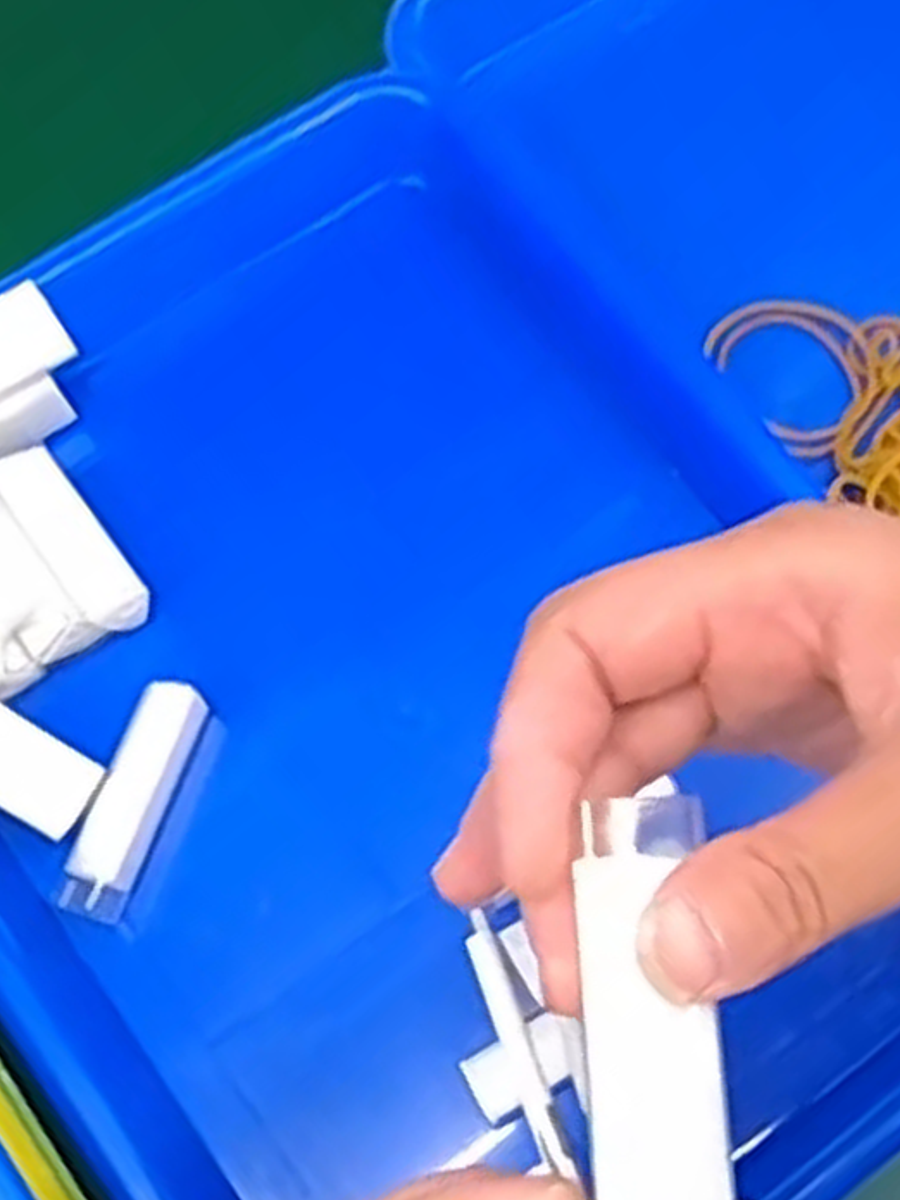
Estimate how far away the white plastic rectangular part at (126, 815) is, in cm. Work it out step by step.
Edges: (190, 684), (81, 914)
Actual span ≈ 6.7 cm
Apparent span = √((190 - 81)² + (914 - 684)²) = 255 px
Focal length ≈ 1340 px
Depth = focal length × actual span / apparent span = 1340 × 6.7 / 255 = 35.2 cm
